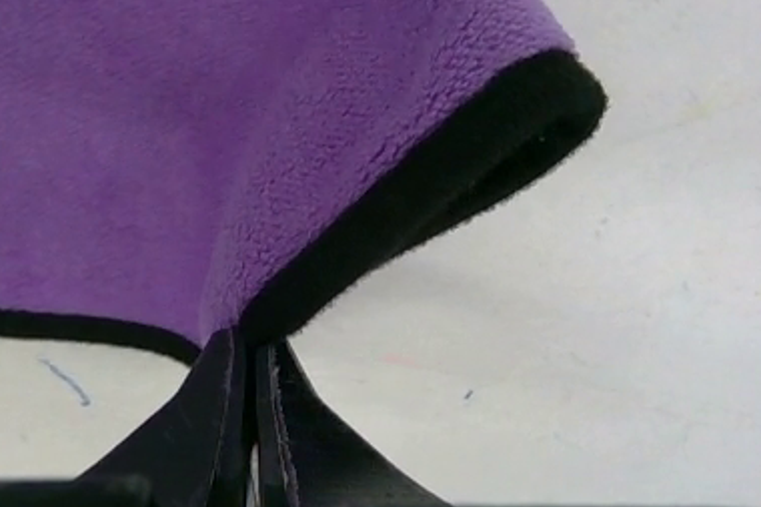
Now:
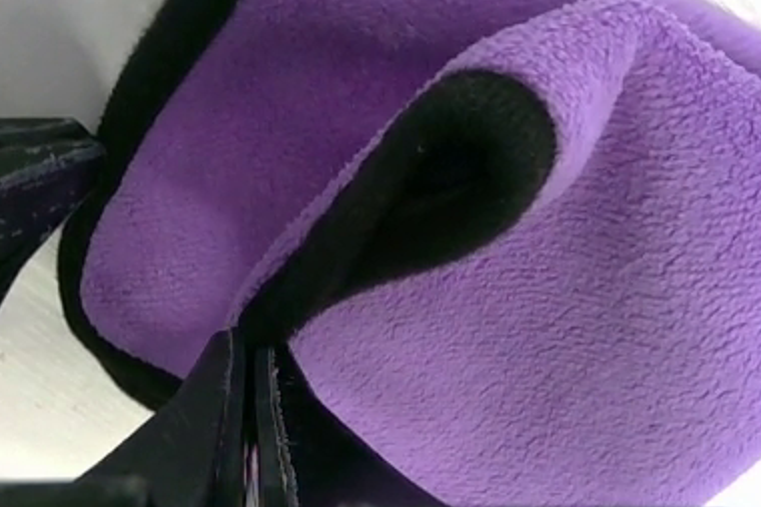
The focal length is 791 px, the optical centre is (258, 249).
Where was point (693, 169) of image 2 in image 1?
out of view
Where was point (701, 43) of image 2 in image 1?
out of view
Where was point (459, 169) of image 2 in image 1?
moved
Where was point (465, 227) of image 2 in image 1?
moved
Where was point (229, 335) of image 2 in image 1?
on the gripper
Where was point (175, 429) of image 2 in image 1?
on the gripper
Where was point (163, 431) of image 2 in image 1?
on the gripper
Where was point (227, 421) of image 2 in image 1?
on the gripper
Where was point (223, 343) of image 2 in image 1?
on the gripper
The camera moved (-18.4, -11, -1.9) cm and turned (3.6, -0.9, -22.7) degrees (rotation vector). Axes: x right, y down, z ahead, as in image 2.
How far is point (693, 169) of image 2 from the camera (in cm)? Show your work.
In image 1: out of view, so can't triangulate
Depth by eye ~ 13.4 cm
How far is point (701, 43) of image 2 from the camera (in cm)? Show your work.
In image 1: out of view, so can't triangulate
Depth by eye ~ 13.5 cm
